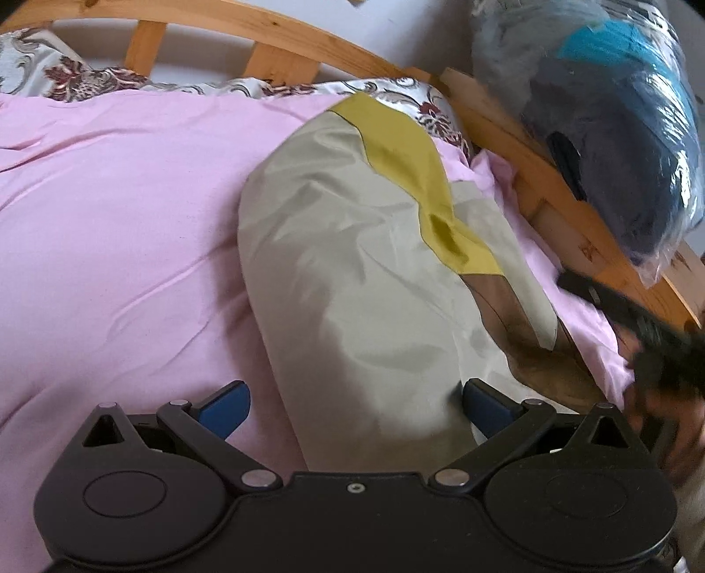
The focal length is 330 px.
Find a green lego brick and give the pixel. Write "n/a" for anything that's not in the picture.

n/a

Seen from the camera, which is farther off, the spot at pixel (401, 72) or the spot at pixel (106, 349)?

The spot at pixel (401, 72).

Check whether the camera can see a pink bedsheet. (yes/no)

Yes.

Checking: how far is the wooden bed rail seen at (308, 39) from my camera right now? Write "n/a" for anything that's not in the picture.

0.389 m.

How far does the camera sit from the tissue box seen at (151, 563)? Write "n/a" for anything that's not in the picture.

n/a

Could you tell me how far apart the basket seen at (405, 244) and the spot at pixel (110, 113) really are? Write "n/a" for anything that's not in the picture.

n/a

